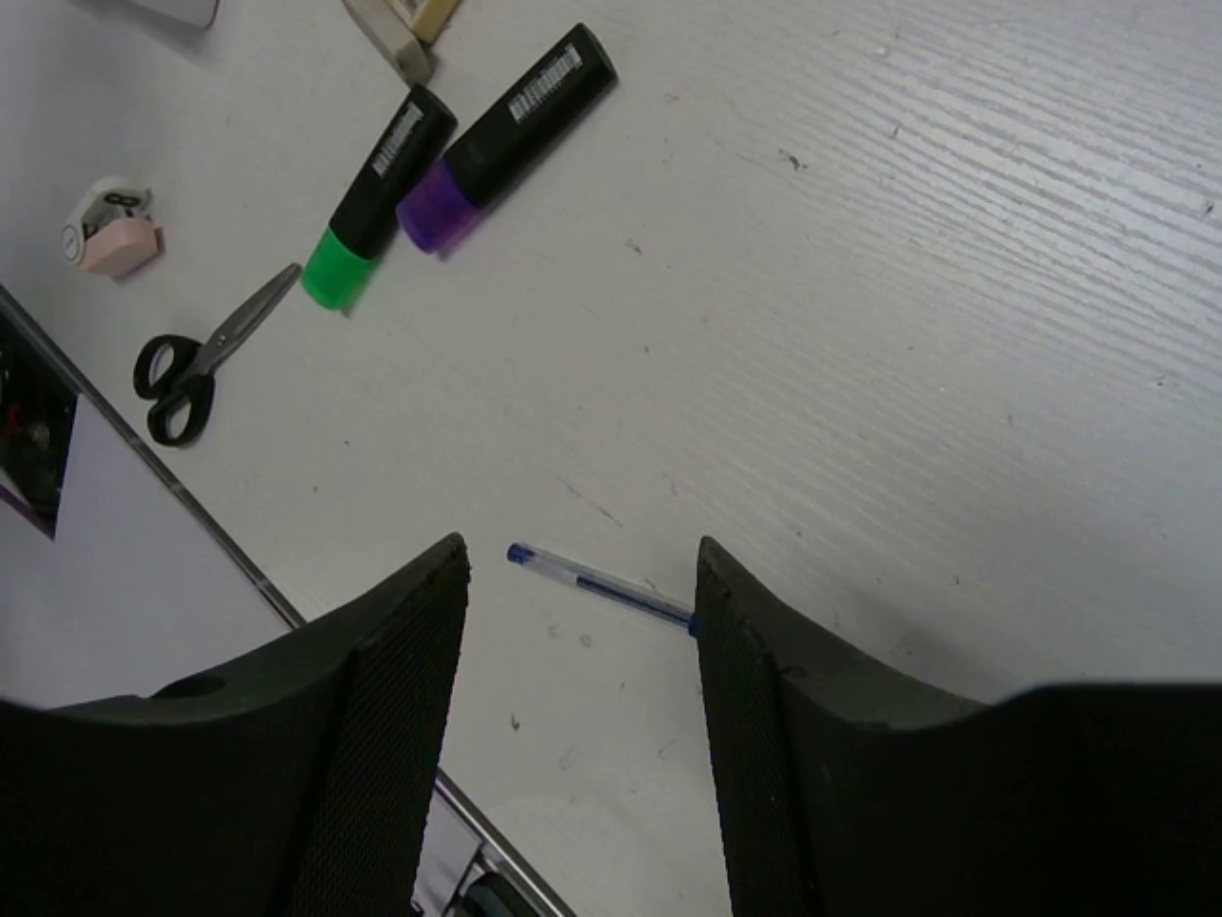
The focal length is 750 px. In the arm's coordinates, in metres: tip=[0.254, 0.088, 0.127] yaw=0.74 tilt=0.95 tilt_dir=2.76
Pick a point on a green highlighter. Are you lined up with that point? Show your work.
Green highlighter: pixel (363, 228)
Spot straight below the gripper: (779, 500)
Offset right in the picture ≈ -0.183 m
Offset up in the picture ≈ 0.109 m
Picture right, in the arm's axes = (cos(yaw), sin(yaw)) = (cos(0.74), sin(0.74)) = (0.738, 0.674)
Picture up, in the arm's axes = (-sin(yaw), cos(yaw)) = (-0.674, 0.738)
Move = offset right * picture right + offset up * picture up = -0.183 * (0.738, 0.674) + 0.109 * (-0.674, 0.738) = (-0.209, -0.043) m
Goal = tip + move = (0.254, 0.088) + (-0.209, -0.043) = (0.045, 0.045) m
Distance to move = sqrt((-0.209)^2 + (-0.043)^2) = 0.213 m
Lined up (within 0.02 m)? 0.213 >= 0.02, so no
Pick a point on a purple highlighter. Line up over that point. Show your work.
Purple highlighter: pixel (562, 86)
Spot straight below the gripper: (779, 500)
Offset right in the picture ≈ -0.078 m
Offset up in the picture ≈ 0.146 m
Picture right, in the arm's axes = (cos(yaw), sin(yaw)) = (cos(0.74), sin(0.74)) = (0.738, 0.674)
Picture up, in the arm's axes = (-sin(yaw), cos(yaw)) = (-0.674, 0.738)
Move = offset right * picture right + offset up * picture up = -0.078 * (0.738, 0.674) + 0.146 * (-0.674, 0.738) = (-0.156, 0.055) m
Goal = tip + move = (0.254, 0.088) + (-0.156, 0.055) = (0.098, 0.143) m
Distance to move = sqrt((-0.156)^2 + 0.055^2) = 0.165 m
Lined up before moving (within 0.02 m)? 0.165 >= 0.02, so no
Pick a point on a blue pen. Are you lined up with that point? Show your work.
Blue pen: pixel (566, 572)
Spot straight below the gripper: (779, 500)
Offset right in the picture ≈ -0.088 m
Offset up in the picture ≈ -0.034 m
Picture right, in the arm's axes = (cos(yaw), sin(yaw)) = (cos(0.74), sin(0.74)) = (0.738, 0.674)
Picture up, in the arm's axes = (-sin(yaw), cos(yaw)) = (-0.674, 0.738)
Move = offset right * picture right + offset up * picture up = -0.088 * (0.738, 0.674) + (-0.034) * (-0.674, 0.738) = (-0.042, -0.084) m
Goal = tip + move = (0.254, 0.088) + (-0.042, -0.084) = (0.212, 0.004) m
Distance to move = sqrt((-0.042)^2 + (-0.084)^2) = 0.094 m
Lined up (within 0.02 m)? 0.094 >= 0.02, so no
